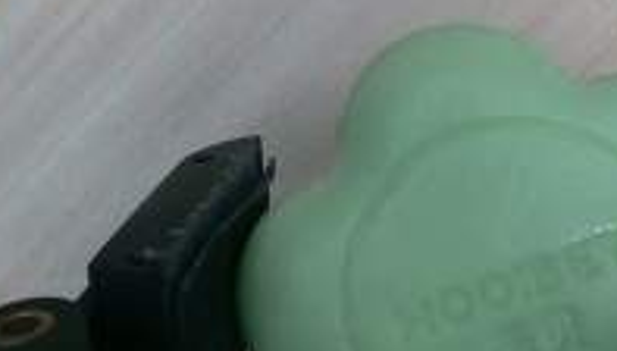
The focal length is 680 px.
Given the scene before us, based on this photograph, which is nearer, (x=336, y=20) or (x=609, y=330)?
(x=609, y=330)

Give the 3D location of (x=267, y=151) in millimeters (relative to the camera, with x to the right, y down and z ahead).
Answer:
(-7, -5, 136)

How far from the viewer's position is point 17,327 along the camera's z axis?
7.4 centimetres

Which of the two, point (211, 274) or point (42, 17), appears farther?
point (42, 17)

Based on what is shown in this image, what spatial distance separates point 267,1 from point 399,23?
27 millimetres

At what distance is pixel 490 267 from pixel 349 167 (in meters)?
0.020

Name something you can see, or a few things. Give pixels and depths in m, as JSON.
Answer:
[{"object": "green flower-shaped soap", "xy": [512, 283], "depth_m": 0.072}]

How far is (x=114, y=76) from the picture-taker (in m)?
0.143

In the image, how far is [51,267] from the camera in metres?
0.142

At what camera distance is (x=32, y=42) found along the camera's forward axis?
147mm

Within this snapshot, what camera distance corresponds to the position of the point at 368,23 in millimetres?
135

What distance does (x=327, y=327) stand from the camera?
0.077 meters

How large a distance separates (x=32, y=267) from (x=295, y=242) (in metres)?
0.082

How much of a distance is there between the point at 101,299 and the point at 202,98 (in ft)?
0.236

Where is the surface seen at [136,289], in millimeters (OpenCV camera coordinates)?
(-17, 11, 72)

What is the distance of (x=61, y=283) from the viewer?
0.141 metres

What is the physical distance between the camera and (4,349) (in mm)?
69
